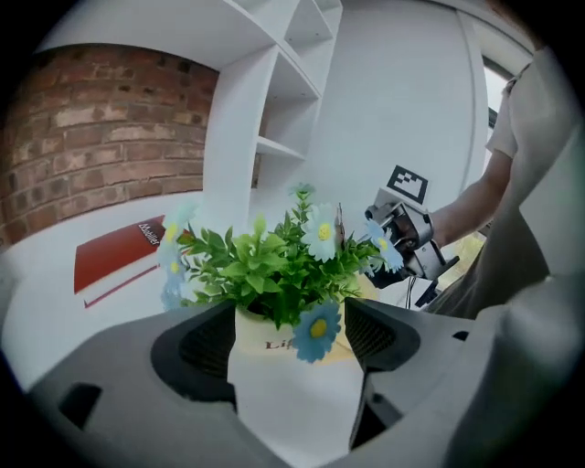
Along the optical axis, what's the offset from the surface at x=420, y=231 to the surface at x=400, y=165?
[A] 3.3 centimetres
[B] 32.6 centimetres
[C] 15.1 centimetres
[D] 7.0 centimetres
[A] 3.3 centimetres
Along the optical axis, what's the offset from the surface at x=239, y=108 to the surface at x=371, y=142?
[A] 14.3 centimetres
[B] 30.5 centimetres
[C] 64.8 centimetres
[A] 14.3 centimetres
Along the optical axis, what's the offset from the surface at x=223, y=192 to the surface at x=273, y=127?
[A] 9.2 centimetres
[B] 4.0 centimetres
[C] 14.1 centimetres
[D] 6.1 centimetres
[C] 14.1 centimetres
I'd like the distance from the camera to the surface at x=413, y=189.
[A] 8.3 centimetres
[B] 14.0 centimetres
[B] 14.0 centimetres
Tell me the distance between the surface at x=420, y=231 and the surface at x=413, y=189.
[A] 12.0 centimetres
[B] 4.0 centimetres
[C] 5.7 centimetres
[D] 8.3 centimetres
[C] 5.7 centimetres
